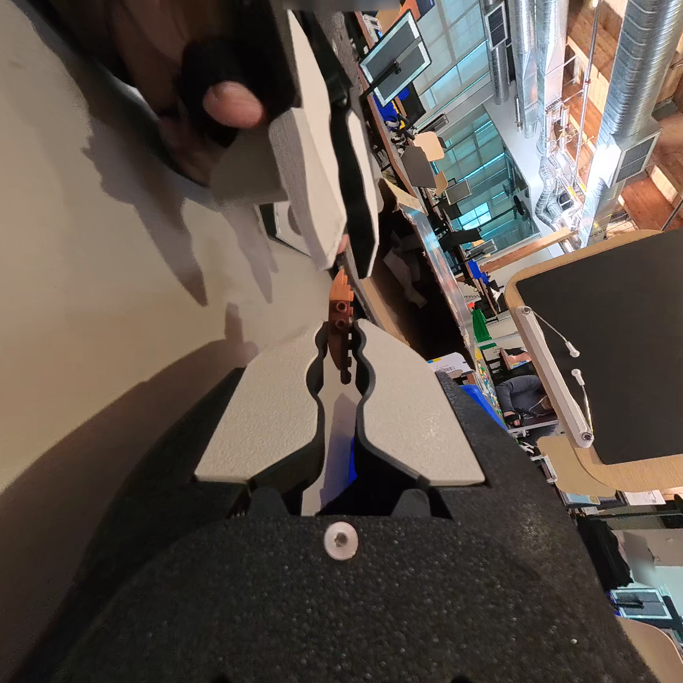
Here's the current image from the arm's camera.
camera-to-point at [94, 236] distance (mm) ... 130
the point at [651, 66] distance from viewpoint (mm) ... 2413
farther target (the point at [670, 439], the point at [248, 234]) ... point at [670, 439]
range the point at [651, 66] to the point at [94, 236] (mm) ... 4216
